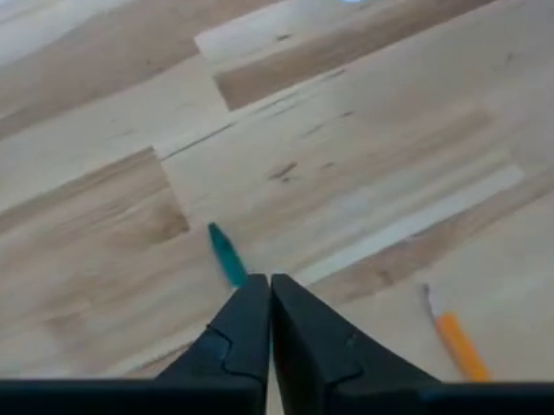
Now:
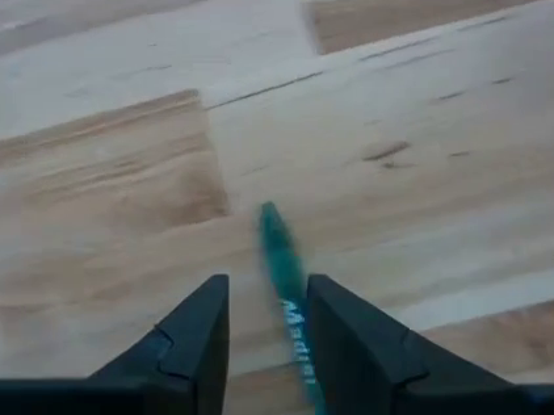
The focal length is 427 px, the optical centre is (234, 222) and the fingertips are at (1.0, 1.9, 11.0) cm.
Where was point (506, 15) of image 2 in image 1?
[343, 69]
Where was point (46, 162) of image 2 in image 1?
[54, 215]
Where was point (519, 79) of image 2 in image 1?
[358, 112]
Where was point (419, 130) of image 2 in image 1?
[301, 153]
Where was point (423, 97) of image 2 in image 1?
[300, 131]
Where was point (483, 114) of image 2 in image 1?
[338, 137]
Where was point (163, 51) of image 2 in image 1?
[123, 123]
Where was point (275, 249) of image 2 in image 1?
[224, 251]
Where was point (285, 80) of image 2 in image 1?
[210, 132]
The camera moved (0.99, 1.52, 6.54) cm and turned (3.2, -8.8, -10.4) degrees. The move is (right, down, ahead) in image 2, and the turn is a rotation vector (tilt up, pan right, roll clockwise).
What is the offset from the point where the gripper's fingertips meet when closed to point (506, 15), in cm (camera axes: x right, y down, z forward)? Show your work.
In image 1: (343, 69)
Lens distortion: small
Corrected for the turn = (343, 69) rotated by (-3.2, 8.8, 10.4) degrees = (439, 116)
Shift in y = 116 − 15 = 101 px
Pixels from centre = 116 − 222 = -106 px
Depth = (focal length × move down − pixels from centre × move ahead) ÷ shift = (427 × 1.52 − (-106) × 6.54) ÷ 101 = (649.04 − (-693.24)) ÷ 101 = 1342.28 ÷ 101 = 13.3 cm
Right of the camera ≈ 8.6 cm
Down from the camera ≈ -6.6 cm
Offset = (right, down, depth) − fingertips = (8.6, -6.6, 13.3) − (1.0, 1.9, 11.0) = (7.6, -8.5, 2.3) cm
Would closing now pinch that exact spot? no
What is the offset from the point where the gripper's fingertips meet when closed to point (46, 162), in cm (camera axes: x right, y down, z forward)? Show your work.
In image 1: (54, 215)
Lens distortion: small
Corrected for the turn = (54, 215) rotated by (-3.2, 8.8, 10.4) degrees = (129, 214)
Shift in x = 129 − 46 = 83 px
Pixels from centre = 129 − 234 = -105 px
Depth = (focal length × move right − pixels from centre × move ahead) ÷ shift = (427 × 0.99 − (-105) × 6.54) ÷ 83 = (422.73 − (-686.7)) ÷ 83 = 1109.43 ÷ 83 = 13.4 cm
Right of the camera = (x − centre x) × depth ÷ focal length = (46 − 234) × 13.4 ÷ 427 = -5.9 cm
Down from the camera = (y − centre y) × depth ÷ focal length = (162 − 222) × 13.4 ÷ 427 = -1.9 cm
Offset = (right, down, depth) − fingertips = (-5.9, -1.9, 13.4) − (1.0, 1.9, 11.0) = (-6.9, -3.8, 2.4) cm
Would closing now pinch that exact spot? no
